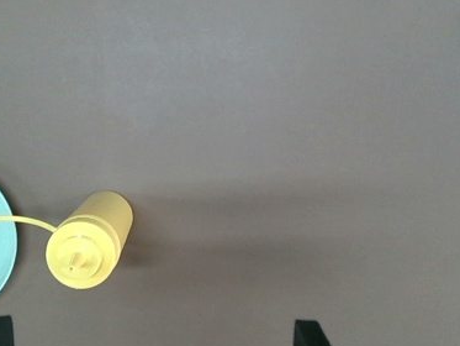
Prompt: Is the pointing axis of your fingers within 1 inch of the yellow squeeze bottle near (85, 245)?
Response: No.

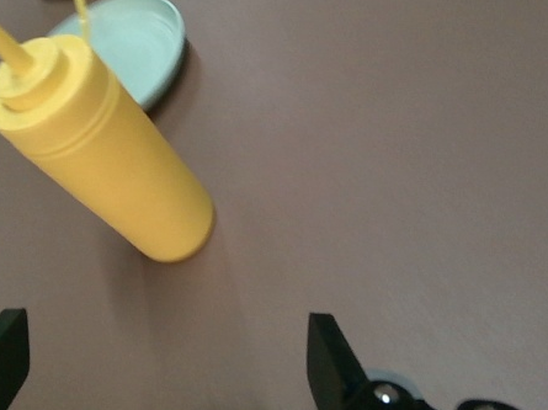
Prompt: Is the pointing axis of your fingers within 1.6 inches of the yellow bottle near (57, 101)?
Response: No.

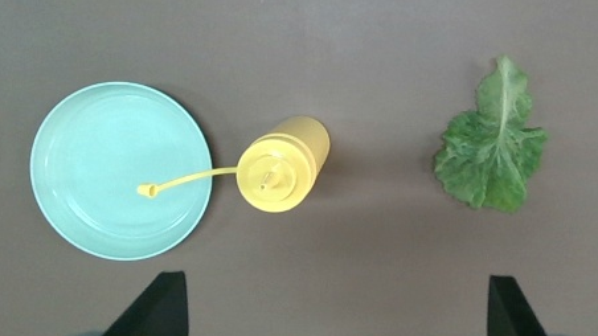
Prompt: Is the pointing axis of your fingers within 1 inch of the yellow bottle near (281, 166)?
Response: No.

